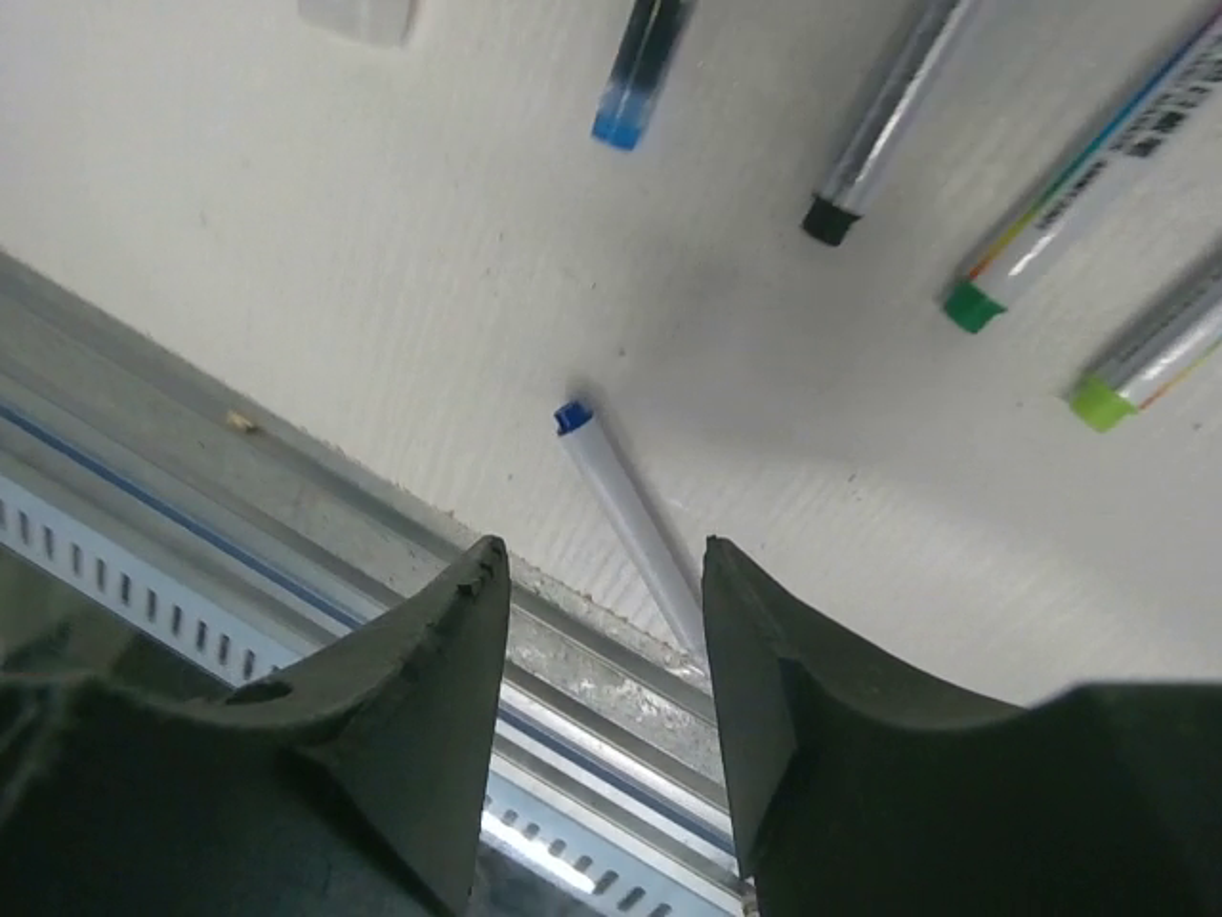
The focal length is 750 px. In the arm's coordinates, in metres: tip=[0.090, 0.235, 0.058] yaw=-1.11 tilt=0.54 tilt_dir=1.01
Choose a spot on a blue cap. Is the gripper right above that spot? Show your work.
Blue cap: at (575, 415)
Going straight down, the gripper lands at: (656, 471)
Gap right in the image ~ -0.020 m
Gap up in the image ~ 0.014 m
Image right, in the arm's axes = (cos(yaw), sin(yaw)) = (cos(-1.11), sin(-1.11)) = (0.445, -0.896)
Image up, in the arm's axes = (-sin(yaw), cos(yaw)) = (0.896, 0.445)
Move = gap right * image right + gap up * image up = -0.020 * (0.445, -0.896) + 0.014 * (0.896, 0.445) = (0.004, 0.024) m
Goal = tip + move = (0.090, 0.235) + (0.004, 0.024) = (0.094, 0.259) m
Length of the move = sqrt(0.004**2 + 0.024**2) = 0.024 m
Lined up (within 0.02 m)? 0.024 >= 0.02, so no
